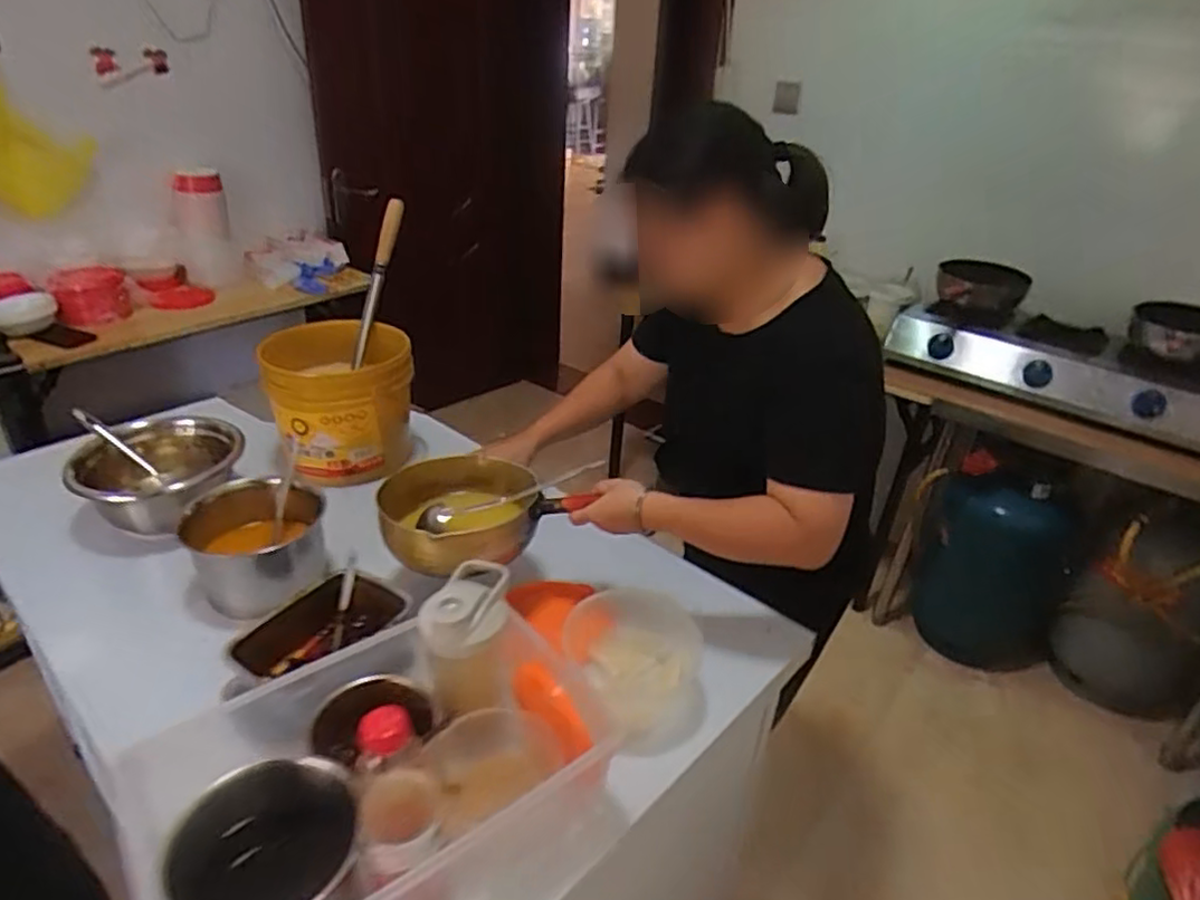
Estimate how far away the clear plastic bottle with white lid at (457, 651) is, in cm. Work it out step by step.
Endpoints: (463, 562), (471, 712)
Real size ≈ 15.5 cm
Apparent size = sqrt((471 - 463)^2 + (712 - 562)^2) = 150 px
Focal length ≈ 730 px
Distance = focal length * real size / apparent size = 730 * 15.5 / 150 = 75.4 cm
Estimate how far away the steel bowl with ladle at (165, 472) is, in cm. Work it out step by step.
Endpoints: (62, 469), (234, 469)
Real size ≈ 25.1 cm
Apparent size = 234 - 62 = 172 px
Distance = focal length * real size / apparent size = 730 * 25.1 / 172 = 106.5 cm
